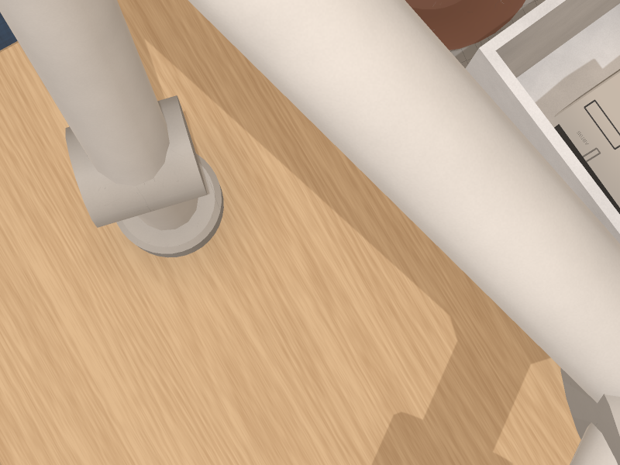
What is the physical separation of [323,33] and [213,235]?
17.77 inches

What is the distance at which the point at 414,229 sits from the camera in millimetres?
718

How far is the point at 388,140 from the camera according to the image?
282mm

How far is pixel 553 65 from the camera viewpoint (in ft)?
2.392

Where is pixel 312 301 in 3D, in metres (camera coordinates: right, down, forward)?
(0.002, 0.046, 0.711)

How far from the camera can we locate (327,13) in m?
0.262

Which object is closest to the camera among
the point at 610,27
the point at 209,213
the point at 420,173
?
the point at 420,173

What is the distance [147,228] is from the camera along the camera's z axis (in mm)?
678

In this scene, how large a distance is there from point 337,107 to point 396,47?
0.021m

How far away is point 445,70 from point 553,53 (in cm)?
47.2

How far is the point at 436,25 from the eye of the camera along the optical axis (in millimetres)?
722

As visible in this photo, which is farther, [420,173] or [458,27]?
[458,27]

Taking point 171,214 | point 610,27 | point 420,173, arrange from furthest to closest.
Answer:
point 610,27, point 171,214, point 420,173

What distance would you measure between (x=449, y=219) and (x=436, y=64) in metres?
0.045

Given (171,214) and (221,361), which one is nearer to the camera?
(171,214)

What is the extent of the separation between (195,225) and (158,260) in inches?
1.90

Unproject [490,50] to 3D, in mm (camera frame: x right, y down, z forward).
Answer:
(85, -86, 505)

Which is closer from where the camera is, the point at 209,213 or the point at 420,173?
the point at 420,173

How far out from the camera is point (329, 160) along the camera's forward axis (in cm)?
72.1

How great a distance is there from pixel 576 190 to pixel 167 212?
229mm

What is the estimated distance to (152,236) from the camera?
67.7 cm

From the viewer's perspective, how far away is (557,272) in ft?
1.020

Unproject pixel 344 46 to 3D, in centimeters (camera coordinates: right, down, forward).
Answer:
(0.9, -4.6, 26.7)
